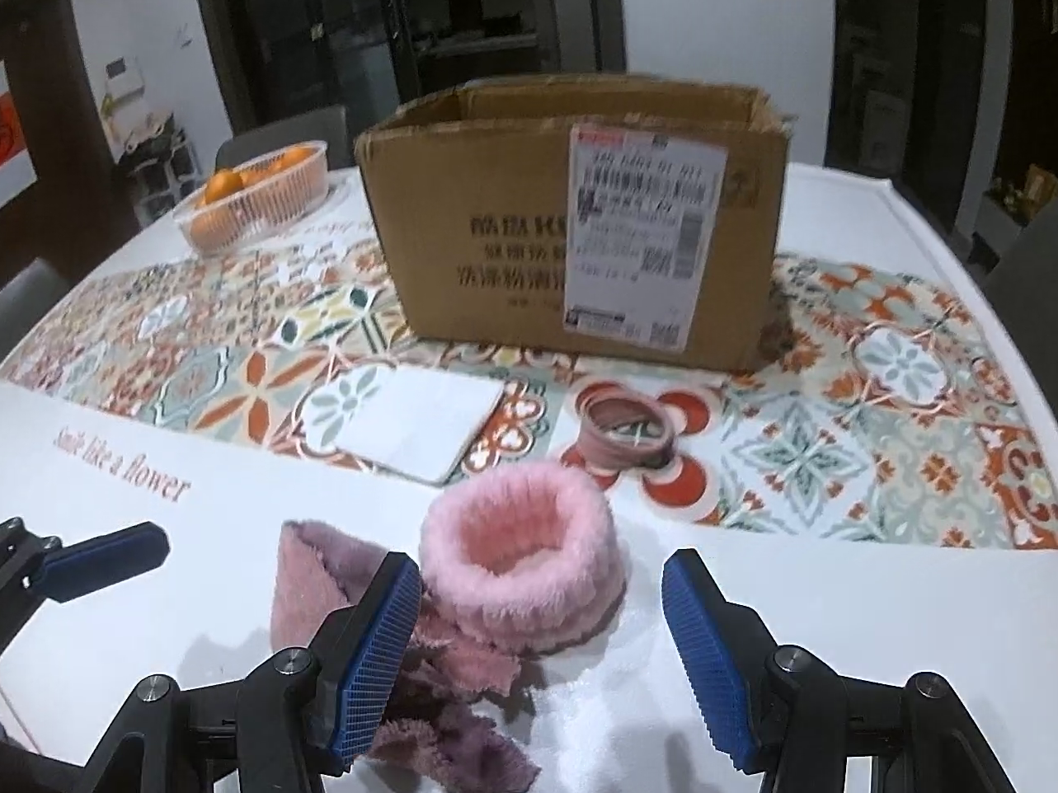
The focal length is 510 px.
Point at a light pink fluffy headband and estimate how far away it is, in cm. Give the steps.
Pixel: (520, 548)
Edges: (500, 467), (539, 650)
Size in the image = √((539 − 500)² + (650 − 467)²) = 187 px
Physical size ≈ 7.2 cm
Distance from the camera = focal length × physical size ÷ size in the image = 510 × 7.2 ÷ 187 = 19.6 cm
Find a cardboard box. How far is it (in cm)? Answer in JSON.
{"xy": [465, 172], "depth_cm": 24.0}
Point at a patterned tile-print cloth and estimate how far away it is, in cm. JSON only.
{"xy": [882, 425], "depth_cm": 25.2}
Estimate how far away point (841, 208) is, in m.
0.462
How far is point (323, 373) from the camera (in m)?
0.339
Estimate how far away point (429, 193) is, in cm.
25.4
